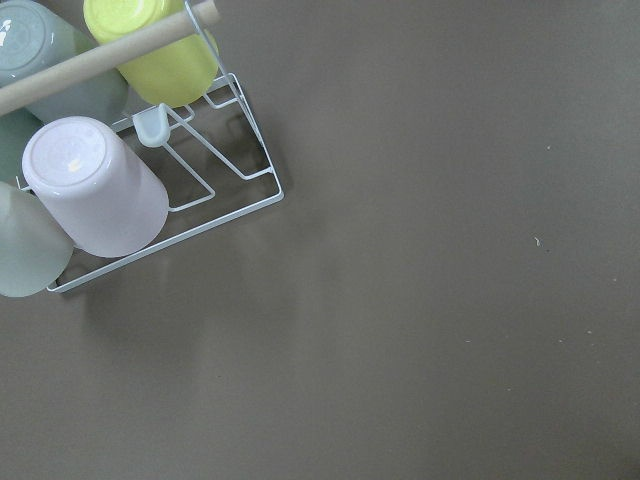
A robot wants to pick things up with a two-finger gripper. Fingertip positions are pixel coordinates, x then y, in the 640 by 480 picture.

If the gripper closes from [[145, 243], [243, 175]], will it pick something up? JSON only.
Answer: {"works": false, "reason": "misses"}

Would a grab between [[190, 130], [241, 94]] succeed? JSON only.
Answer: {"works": false, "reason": "finger_hits_object"}

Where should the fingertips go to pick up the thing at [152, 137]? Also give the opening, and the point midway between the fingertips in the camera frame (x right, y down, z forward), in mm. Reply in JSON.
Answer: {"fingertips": [[122, 170], [214, 102]], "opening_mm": 73, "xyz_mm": [-97, -68, 299]}

